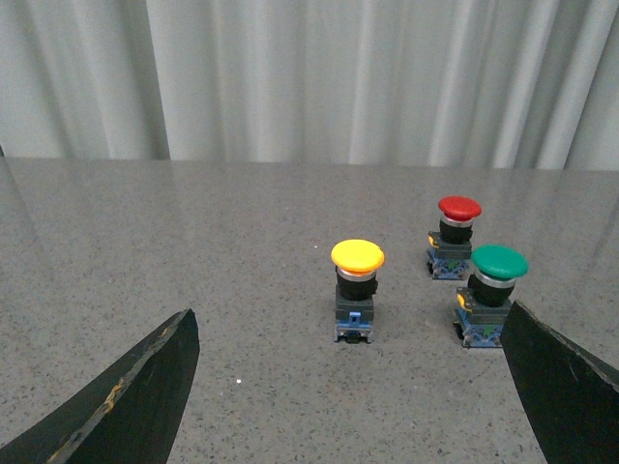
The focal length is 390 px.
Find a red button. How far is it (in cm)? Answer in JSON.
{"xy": [458, 208], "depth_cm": 34.8}
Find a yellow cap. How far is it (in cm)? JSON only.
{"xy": [358, 256], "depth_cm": 27.8}
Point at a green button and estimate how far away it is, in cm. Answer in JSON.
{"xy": [499, 261], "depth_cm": 27.5}
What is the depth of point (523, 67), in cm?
60.3
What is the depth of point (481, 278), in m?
0.28
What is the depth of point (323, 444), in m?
0.23
